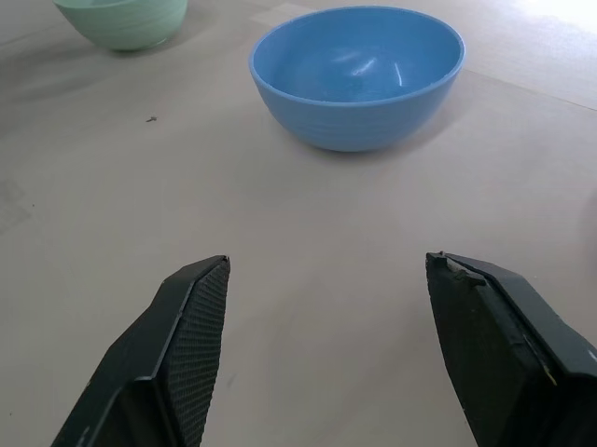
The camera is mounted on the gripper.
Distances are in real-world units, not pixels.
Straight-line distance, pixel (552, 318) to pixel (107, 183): 0.260m.
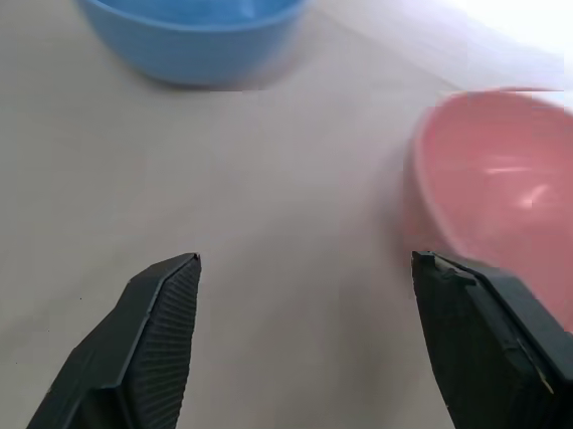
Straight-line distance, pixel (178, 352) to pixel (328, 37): 0.269m.
